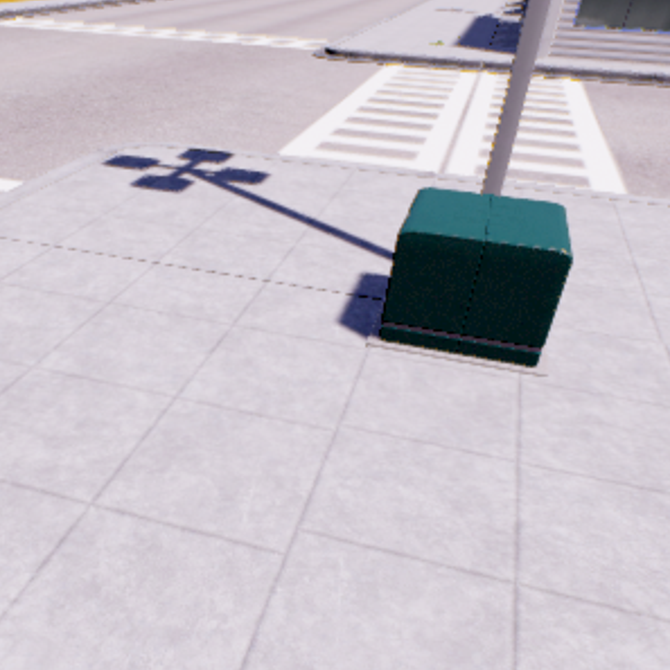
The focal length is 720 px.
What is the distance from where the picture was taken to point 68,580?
356 cm

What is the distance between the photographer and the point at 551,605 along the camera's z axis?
12.9 ft

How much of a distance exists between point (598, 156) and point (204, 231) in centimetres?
961

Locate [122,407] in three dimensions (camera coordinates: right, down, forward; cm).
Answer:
(-159, 55, 520)

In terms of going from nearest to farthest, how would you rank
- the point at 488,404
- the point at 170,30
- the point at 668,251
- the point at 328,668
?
the point at 328,668 < the point at 488,404 < the point at 668,251 < the point at 170,30

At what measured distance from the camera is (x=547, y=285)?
617cm

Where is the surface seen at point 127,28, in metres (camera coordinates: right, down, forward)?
(-9.10, -12.70, 32.50)

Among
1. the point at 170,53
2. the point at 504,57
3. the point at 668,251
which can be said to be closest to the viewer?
the point at 668,251

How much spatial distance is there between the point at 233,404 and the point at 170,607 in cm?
212

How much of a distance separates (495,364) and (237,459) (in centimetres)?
262

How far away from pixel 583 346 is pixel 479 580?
3524 millimetres

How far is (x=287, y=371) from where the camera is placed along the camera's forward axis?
6014mm

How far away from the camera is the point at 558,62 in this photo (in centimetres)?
2733

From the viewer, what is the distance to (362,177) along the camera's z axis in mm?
11855

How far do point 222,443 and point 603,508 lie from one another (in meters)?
2.49

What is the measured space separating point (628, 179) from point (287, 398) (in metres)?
10.5

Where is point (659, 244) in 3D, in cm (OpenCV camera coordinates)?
(384, -95, 1002)

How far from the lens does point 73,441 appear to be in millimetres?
4731

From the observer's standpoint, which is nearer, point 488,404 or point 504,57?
point 488,404

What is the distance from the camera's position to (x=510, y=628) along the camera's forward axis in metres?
3.73

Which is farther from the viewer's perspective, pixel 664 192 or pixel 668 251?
pixel 664 192

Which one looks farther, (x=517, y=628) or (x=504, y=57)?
(x=504, y=57)

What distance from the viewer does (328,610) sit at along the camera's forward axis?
3644 mm
